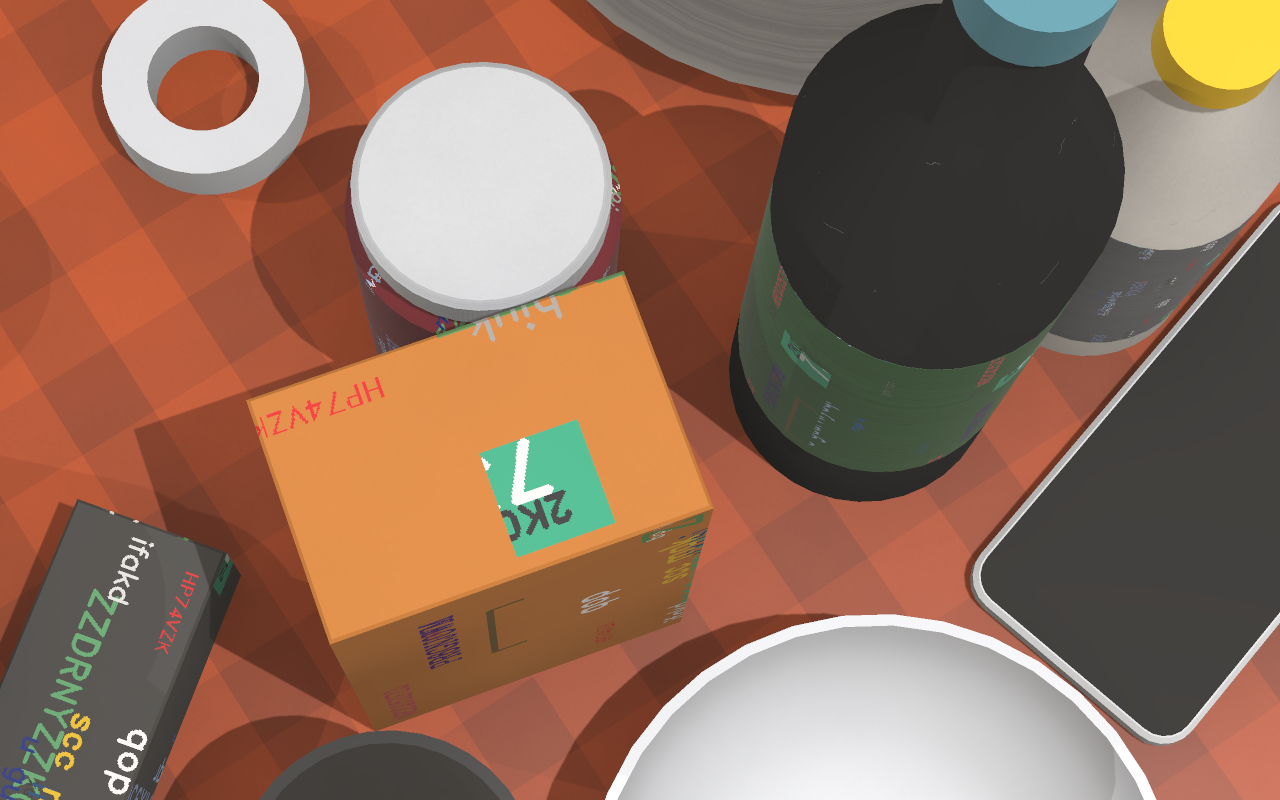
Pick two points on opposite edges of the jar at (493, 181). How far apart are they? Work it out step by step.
Actual span ≈ 6.8 cm
Endpoints: (347, 232), (604, 144)
Apparent span = √((604 − 347)² + (232 − 144)²) = 272 px
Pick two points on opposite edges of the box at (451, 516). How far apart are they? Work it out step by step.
Actual span ≈ 9.0 cm
Endpoints: (304, 568), (685, 436)
Apparent span = √((685 − 304)² + (568 − 436)²) = 403 px
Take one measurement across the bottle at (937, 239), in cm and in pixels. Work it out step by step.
Actual span ≈ 7.5 cm
Endpoints: (769, 197), (1084, 277)
Apparent span = √((1084 − 769)² + (277 − 197)²) = 325 px
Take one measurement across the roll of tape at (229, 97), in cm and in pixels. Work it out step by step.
Actual span ≈ 5.9 cm
Endpoints: (103, 97), (309, 97)
Apparent span = 309 − 103 = 206 px
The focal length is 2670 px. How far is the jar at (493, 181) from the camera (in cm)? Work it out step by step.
Depth = focal length × actual span ÷ apparent span = 2670 × 6.8 ÷ 272 = 66.8 cm
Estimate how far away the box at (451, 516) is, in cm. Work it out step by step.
Depth = focal length × actual span ÷ apparent span = 2670 × 9.0 ÷ 403 = 59.6 cm
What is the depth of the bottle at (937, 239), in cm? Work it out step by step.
Depth = focal length × actual span ÷ apparent span = 2670 × 7.5 ÷ 325 = 61.6 cm
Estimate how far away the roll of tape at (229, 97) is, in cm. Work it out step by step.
Depth = focal length × actual span ÷ apparent span = 2670 × 5.9 ÷ 206 = 76.5 cm
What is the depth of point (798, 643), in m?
0.70
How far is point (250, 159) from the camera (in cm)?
76.3
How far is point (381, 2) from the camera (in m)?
0.80
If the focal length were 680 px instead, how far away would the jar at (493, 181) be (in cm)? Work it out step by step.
Depth = focal length × actual span ÷ apparent span = 680 × 6.8 ÷ 272 = 17.0 cm
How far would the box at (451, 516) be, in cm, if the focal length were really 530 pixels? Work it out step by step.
Depth = focal length × actual span ÷ apparent span = 530 × 9.0 ÷ 403 = 11.8 cm
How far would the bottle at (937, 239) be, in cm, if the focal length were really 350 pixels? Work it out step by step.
Depth = focal length × actual span ÷ apparent span = 350 × 7.5 ÷ 325 = 8.1 cm
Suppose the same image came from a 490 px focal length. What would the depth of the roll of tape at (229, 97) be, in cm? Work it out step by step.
Depth = focal length × actual span ÷ apparent span = 490 × 5.9 ÷ 206 = 14.0 cm
